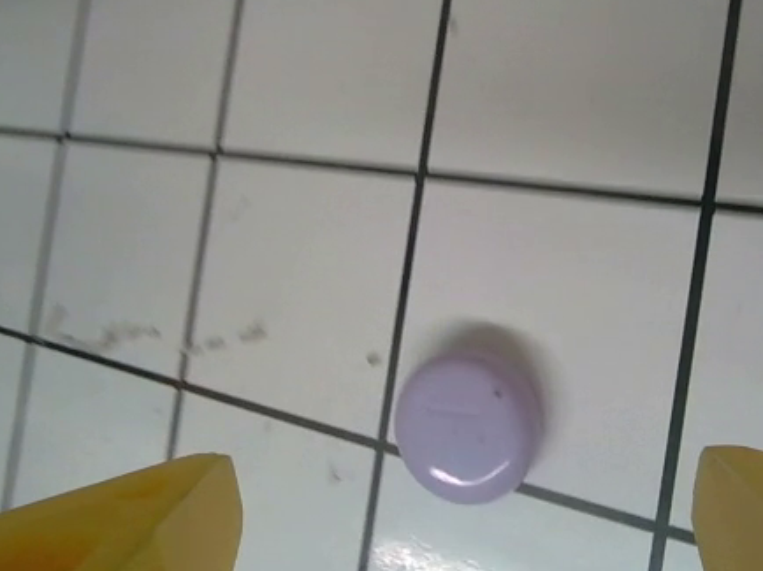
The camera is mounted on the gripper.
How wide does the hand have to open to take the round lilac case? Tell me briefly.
Maybe 2 in.

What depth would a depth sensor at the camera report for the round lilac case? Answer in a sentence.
The round lilac case sits about 9 in away.

